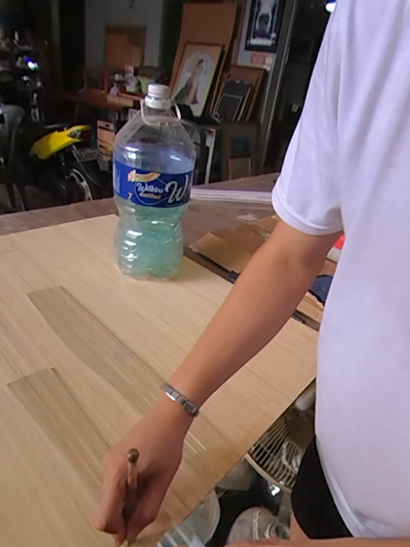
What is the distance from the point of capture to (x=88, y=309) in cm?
71.1

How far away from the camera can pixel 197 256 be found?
0.96 m

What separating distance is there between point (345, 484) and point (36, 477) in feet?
1.16

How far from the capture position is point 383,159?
0.23m

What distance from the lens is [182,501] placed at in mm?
418

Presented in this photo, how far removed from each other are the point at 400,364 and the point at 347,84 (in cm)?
19.9

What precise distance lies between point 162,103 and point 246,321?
1.588 ft

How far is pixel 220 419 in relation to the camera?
1.736ft

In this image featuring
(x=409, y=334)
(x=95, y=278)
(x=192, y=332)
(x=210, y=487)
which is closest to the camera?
(x=409, y=334)

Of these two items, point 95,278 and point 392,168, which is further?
point 95,278

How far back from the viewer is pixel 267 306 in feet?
1.41

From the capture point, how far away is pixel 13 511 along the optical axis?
389mm

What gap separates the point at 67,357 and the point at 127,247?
27.7 centimetres

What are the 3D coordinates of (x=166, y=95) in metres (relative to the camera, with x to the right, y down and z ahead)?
(-0.074, -0.345, 0.680)

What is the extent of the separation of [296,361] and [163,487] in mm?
349

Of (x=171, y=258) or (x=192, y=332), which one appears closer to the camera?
(x=192, y=332)

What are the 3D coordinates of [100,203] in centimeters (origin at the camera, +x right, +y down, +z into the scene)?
(-36.0, -24.2, 121.2)

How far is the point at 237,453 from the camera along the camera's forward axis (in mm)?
480

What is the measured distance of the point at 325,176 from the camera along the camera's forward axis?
306 mm

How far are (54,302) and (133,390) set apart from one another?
283mm

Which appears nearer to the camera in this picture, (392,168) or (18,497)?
(392,168)

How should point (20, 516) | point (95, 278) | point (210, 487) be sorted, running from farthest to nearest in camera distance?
point (95, 278), point (210, 487), point (20, 516)

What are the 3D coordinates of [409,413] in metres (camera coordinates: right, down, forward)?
(0.138, 0.094, 0.237)
